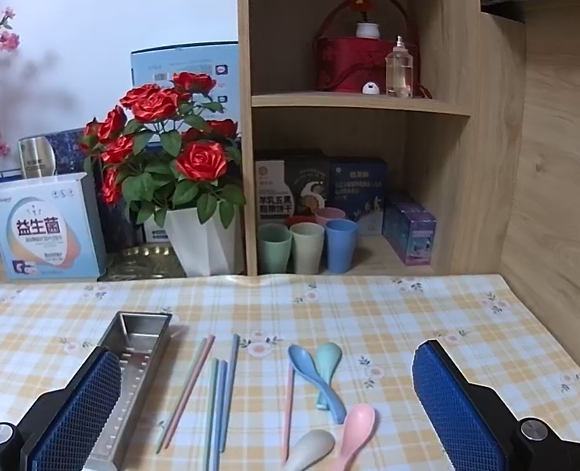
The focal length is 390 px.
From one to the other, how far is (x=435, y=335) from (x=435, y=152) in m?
0.42

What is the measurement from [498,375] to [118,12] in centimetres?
114.8

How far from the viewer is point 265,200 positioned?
2.952ft

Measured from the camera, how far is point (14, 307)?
634 millimetres

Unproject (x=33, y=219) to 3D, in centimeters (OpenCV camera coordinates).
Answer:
(-56.9, -4.0, 74.1)

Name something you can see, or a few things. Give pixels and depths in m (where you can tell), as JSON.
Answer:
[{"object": "steel tray", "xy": [134, 379]}, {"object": "checked cloth", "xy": [460, 322], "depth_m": 0.630}]

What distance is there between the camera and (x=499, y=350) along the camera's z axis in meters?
0.55

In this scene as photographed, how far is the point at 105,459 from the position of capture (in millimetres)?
330

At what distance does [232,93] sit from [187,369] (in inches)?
25.15

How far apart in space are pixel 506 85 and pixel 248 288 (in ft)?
2.08

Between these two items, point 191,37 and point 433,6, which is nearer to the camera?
point 433,6

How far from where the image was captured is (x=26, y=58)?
845 millimetres

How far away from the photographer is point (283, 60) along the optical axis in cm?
91.1

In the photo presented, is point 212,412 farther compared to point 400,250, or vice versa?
point 400,250

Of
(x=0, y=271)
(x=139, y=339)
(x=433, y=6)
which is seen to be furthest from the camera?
(x=0, y=271)

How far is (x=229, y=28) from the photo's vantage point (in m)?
0.89

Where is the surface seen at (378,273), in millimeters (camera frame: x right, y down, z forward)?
(194, 83, 846)

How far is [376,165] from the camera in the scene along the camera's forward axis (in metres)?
0.97
